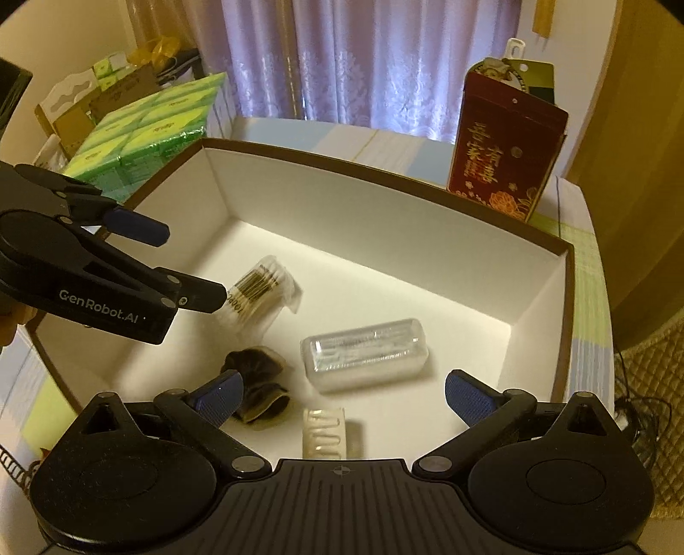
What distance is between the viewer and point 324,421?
0.193m

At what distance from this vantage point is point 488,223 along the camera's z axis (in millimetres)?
199

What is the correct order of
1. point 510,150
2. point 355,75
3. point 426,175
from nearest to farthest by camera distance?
point 510,150
point 426,175
point 355,75

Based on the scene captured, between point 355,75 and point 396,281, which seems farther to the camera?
point 355,75

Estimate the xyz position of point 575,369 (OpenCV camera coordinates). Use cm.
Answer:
(22.4, 7.1, 24.0)

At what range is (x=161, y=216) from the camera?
264 millimetres

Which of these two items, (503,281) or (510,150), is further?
(510,150)

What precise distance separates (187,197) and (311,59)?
1.176 meters

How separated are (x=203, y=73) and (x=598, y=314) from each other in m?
1.700

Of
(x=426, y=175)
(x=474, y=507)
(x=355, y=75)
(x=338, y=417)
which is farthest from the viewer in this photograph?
(x=355, y=75)

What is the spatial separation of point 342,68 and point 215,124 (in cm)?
100.4

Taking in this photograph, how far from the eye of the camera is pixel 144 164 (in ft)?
1.089

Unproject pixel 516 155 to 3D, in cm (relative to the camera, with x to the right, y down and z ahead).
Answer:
(16.9, -13.5, 25.3)

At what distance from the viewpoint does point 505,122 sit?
9.30 inches

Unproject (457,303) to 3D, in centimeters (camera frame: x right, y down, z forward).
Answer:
(10.8, 0.7, 28.3)

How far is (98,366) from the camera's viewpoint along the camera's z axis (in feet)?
0.787

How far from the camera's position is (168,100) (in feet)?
1.291

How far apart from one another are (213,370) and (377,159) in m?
0.339

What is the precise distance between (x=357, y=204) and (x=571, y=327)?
0.180 m

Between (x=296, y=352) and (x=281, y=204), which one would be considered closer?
(x=296, y=352)

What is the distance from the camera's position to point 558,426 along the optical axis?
0.202 ft

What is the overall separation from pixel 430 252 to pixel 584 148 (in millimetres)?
355

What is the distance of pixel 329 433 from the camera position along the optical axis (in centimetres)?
19.0
